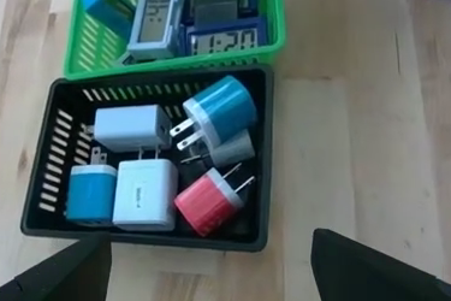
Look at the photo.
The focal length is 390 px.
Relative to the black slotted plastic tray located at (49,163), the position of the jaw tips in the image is lower.
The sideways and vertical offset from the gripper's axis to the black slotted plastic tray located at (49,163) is 9.9 centimeters to the left and 2.8 centimeters down.
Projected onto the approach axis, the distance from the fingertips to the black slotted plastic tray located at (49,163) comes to 16.0 centimeters.
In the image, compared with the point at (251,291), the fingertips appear higher.
